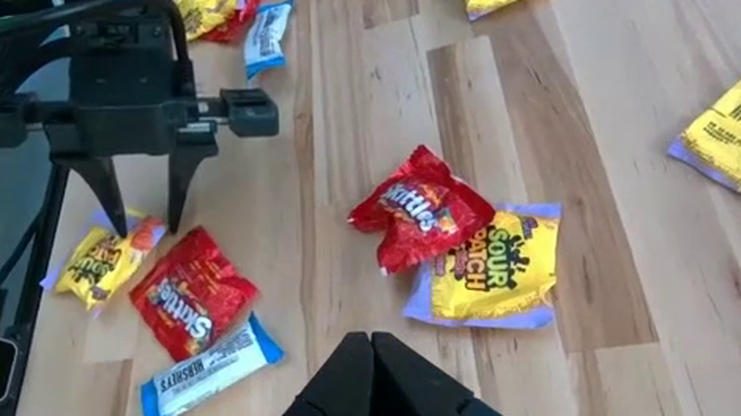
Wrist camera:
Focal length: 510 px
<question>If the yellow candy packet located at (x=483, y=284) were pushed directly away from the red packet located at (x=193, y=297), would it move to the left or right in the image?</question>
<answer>right</answer>
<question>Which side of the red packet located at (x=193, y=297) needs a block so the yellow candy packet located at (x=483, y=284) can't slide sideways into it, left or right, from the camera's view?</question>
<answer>right</answer>
